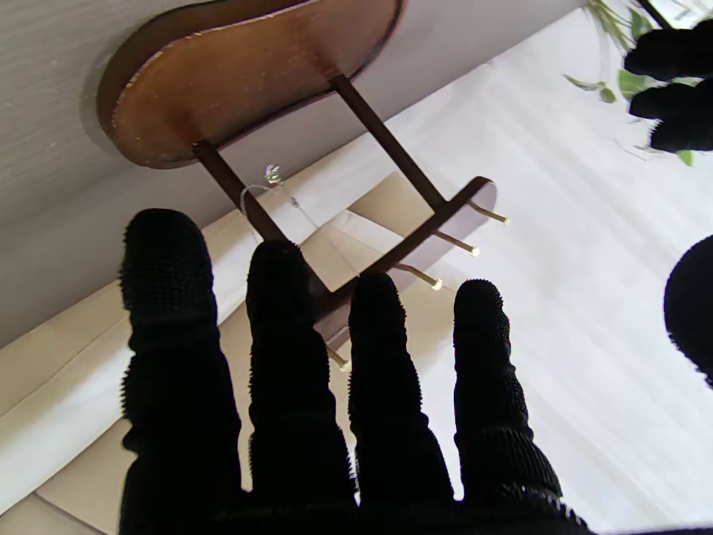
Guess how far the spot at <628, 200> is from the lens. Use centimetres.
~66.9 centimetres.
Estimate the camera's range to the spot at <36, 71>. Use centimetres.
~17.7 centimetres.
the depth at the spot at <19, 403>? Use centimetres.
~37.2 centimetres.
